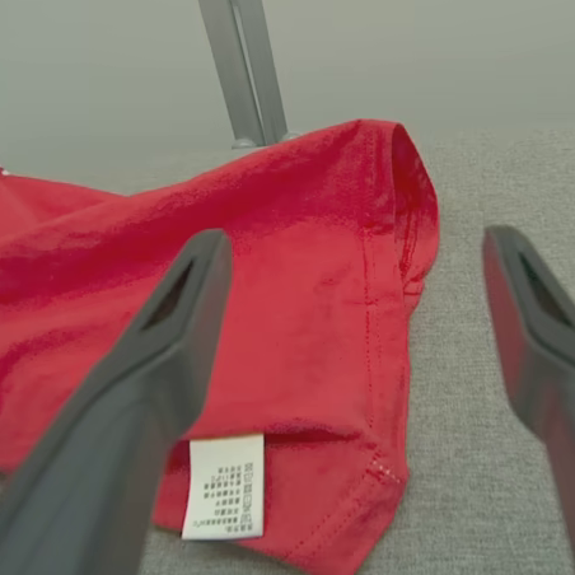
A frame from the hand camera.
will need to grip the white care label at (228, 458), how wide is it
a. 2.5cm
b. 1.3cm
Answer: a
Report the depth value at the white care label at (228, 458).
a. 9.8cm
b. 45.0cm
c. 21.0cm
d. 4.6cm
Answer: c
